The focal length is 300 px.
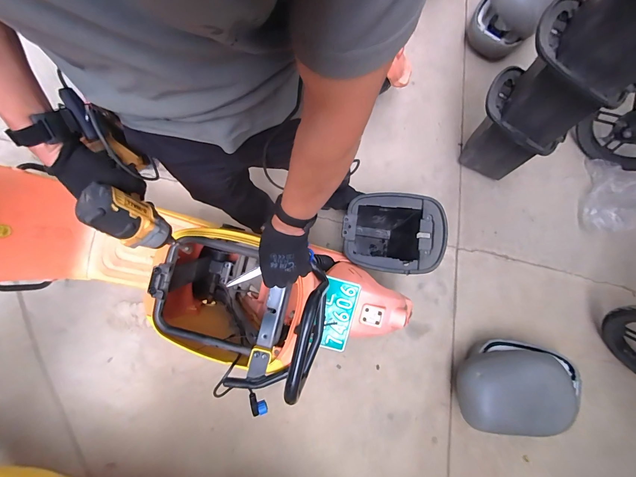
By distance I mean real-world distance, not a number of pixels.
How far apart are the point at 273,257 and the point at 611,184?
148.4 centimetres

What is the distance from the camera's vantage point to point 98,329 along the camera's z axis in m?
1.195

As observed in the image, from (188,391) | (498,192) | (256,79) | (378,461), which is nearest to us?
(256,79)

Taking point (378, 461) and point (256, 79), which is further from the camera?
point (378, 461)

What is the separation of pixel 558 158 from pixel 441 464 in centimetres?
133.5

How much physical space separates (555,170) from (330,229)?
101.8cm

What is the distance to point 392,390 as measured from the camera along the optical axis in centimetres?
113.9

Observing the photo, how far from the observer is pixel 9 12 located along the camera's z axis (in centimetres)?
20.4

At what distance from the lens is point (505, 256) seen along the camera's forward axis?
1.230 metres

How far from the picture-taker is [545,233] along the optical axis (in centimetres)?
124.5

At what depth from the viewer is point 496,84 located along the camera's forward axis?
1.016 metres

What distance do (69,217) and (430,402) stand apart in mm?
1383

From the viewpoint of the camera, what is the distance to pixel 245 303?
37.71 inches

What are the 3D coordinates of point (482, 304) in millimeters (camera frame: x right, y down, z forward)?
(661, 264, 1195)

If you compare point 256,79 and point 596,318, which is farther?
point 596,318

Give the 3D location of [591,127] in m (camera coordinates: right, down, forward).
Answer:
(1.187, -0.484, 1.292)

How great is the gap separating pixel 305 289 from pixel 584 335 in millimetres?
1185

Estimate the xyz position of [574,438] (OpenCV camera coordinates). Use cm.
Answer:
(89.4, 69.9, 103.9)

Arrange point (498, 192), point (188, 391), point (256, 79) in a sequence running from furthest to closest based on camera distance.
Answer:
point (498, 192)
point (188, 391)
point (256, 79)

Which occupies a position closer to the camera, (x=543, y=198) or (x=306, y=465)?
(x=306, y=465)

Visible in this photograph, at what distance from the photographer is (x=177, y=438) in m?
1.103

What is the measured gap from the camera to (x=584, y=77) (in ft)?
2.597

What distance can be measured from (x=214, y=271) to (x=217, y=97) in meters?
0.700
